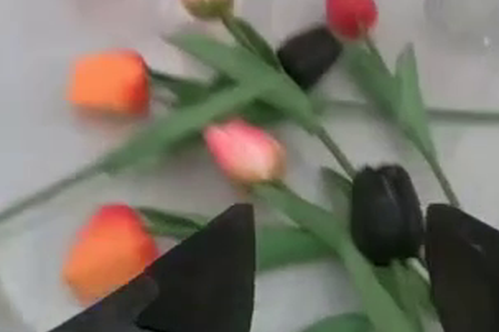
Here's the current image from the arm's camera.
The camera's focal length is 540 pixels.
Could you tell me the width of the pink tulip at (244, 148)? Use cm. Answer in JSON. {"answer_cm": 3.4}
Work out how far the black tulip at (387, 225) is from the camera's viewpoint. Use cm. Answer in JSON. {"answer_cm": 23.7}
If I'm looking through this camera, how far away is the pink tulip at (244, 148)? Use cm. Answer in JSON. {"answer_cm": 26.8}
